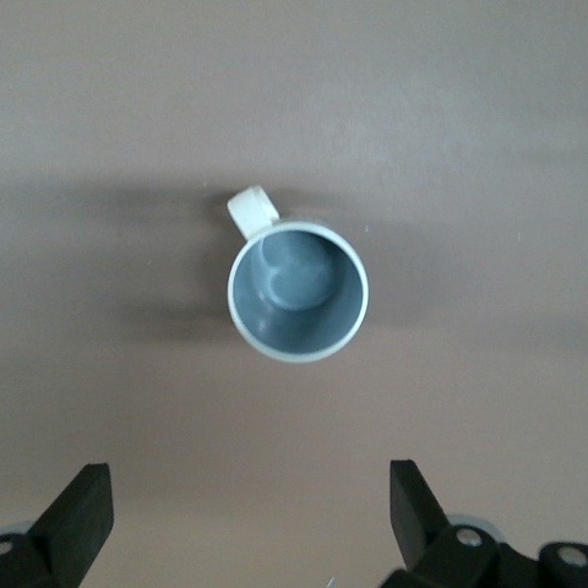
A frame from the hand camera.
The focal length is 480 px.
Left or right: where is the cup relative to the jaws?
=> right
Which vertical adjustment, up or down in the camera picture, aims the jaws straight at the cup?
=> up
